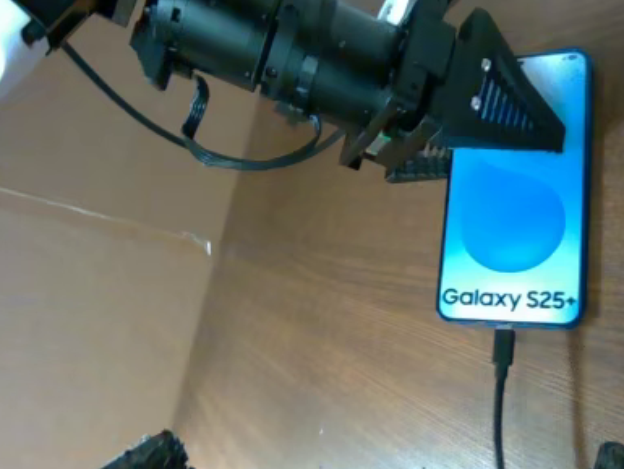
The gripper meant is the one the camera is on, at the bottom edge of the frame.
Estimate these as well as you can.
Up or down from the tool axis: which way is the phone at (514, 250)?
Down.
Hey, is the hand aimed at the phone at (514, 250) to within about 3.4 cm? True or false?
False.
